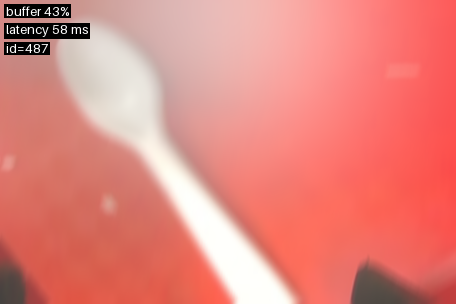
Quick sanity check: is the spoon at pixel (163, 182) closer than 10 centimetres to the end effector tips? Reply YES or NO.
YES
